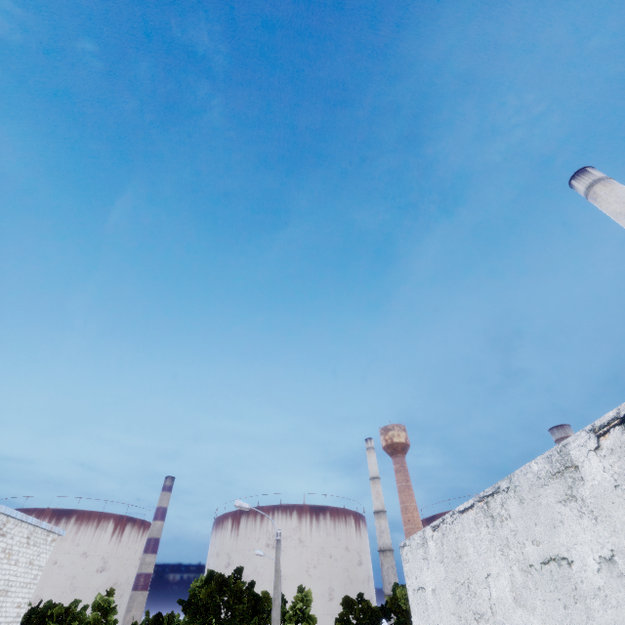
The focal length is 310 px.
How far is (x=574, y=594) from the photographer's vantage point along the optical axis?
555 cm

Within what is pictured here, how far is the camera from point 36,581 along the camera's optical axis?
76.3 feet

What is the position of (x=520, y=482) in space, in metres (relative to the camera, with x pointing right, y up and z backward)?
(4.60, -3.76, -6.89)

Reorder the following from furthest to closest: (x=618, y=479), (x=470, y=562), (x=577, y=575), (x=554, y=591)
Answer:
(x=470, y=562) > (x=554, y=591) > (x=577, y=575) > (x=618, y=479)

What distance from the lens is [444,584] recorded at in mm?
9992

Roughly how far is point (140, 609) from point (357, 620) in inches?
2853

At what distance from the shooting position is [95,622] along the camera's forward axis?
3531 cm

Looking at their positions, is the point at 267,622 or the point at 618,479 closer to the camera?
the point at 618,479

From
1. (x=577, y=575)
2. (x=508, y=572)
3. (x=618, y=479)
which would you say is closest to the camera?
(x=618, y=479)

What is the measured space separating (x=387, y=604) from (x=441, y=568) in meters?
43.0

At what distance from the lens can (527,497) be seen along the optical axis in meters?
6.69

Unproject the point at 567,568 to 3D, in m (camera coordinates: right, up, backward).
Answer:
(4.65, -4.67, -5.70)

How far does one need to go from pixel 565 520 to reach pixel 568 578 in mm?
985

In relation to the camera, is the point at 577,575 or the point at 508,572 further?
the point at 508,572

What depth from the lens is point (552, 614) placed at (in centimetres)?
599

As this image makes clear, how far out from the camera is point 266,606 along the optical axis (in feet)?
131

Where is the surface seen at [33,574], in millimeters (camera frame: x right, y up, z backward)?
(-20492, -19272, -22969)

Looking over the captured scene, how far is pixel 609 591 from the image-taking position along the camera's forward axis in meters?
4.95

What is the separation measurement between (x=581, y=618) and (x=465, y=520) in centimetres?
364

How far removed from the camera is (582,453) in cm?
548

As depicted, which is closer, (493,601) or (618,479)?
(618,479)

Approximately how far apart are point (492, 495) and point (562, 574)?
206 centimetres

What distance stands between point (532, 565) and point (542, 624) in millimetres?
974
